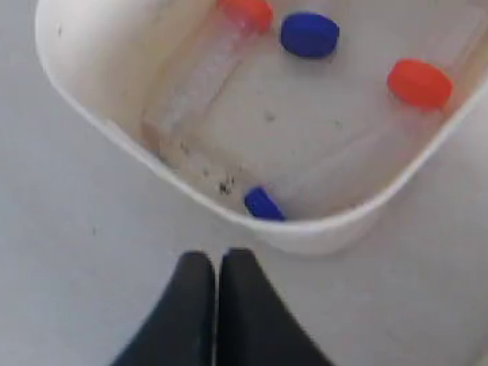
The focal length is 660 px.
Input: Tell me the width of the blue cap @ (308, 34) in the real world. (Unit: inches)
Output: Probably around 1.3 in.
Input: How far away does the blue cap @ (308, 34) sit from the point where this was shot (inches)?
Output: I'd estimate 15.4 in.
